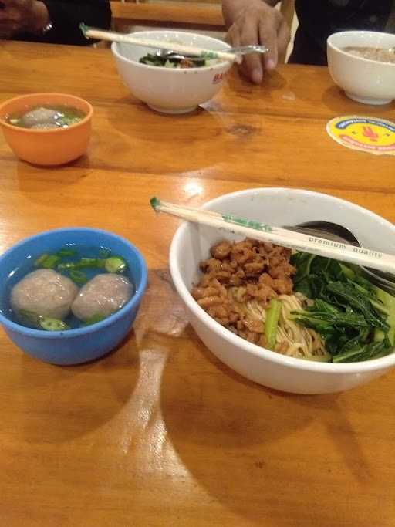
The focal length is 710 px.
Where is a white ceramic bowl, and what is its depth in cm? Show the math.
Pixel: (170, 79)
Endpoints: (117, 65), (222, 81)
Span in pixels = √((222 - 117)² + (81 - 65)²) = 106 px
Actual span ≈ 12.8 cm
Depth = focal length · actual span / span in pixels = 710 · 12.8 / 106 = 85.7 cm
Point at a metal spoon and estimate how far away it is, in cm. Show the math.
Pixel: (225, 49)
Endpoints: (156, 55), (268, 48)
Span in pixels = √((268 - 156)² + (55 - 48)²) = 112 px
Actual span ≈ 15.2 cm
Depth = focal length · actual span / span in pixels = 710 · 15.2 / 112 = 96.4 cm
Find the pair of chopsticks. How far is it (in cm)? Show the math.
Pixel: (156, 44)
Endpoints: (81, 30), (240, 59)
Span in pixels = √((240 - 81)² + (59 - 30)²) = 162 px
Actual span ≈ 19.9 cm
Depth = focal length · actual span / span in pixels = 710 · 19.9 / 162 = 87.2 cm
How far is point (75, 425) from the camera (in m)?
0.541
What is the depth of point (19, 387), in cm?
56.1
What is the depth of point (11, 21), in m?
1.090
